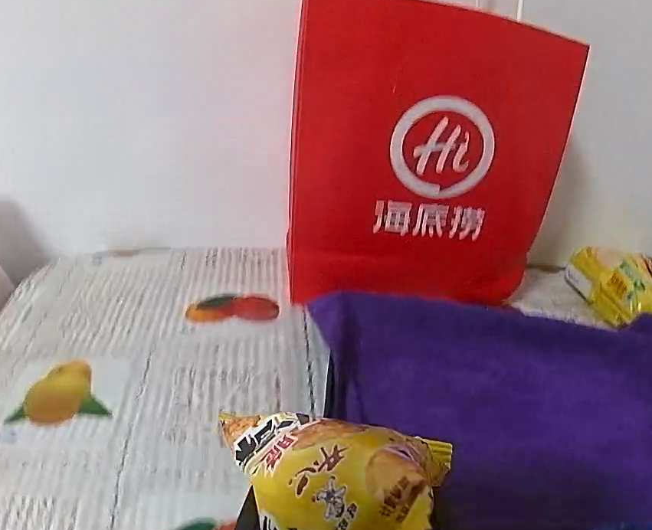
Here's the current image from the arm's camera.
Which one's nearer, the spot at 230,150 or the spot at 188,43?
The spot at 188,43 is nearer.
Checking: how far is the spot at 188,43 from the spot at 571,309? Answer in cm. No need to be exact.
That's roughly 47 cm.
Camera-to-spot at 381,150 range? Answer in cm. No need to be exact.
Maybe 35 cm.
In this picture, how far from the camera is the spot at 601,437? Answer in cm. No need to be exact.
Approximately 29 cm.
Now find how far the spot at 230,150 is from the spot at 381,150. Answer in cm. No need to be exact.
approx 18 cm
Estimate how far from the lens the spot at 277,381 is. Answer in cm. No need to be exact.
33 cm, roughly.
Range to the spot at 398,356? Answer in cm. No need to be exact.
Looks like 35 cm.
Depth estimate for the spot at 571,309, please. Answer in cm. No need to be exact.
The depth is 46 cm.
